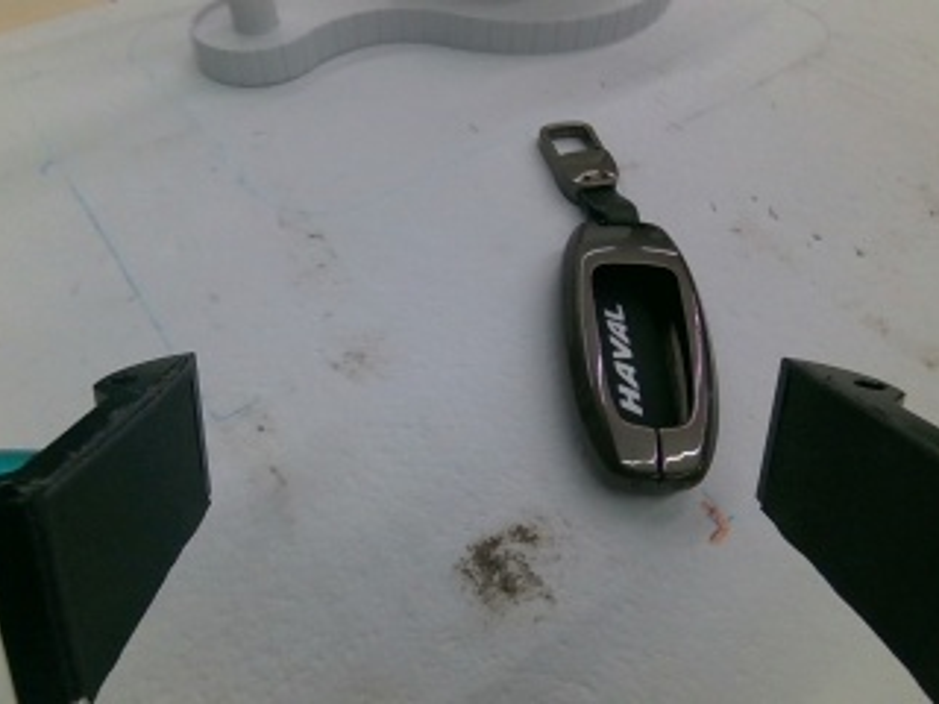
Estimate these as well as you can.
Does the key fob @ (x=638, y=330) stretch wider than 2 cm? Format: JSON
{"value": true}
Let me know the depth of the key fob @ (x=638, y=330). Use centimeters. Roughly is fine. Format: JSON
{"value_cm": 18}
